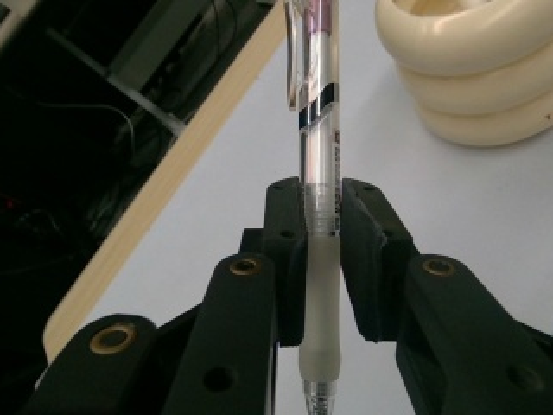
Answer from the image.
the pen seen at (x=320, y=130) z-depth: 90 mm
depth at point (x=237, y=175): 359 mm
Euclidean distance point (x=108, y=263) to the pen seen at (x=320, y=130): 434 mm
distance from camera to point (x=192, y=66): 1856 mm
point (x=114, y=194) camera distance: 1706 mm
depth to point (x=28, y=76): 1341 mm
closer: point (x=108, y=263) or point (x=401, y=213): point (x=401, y=213)
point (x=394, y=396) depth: 202 mm
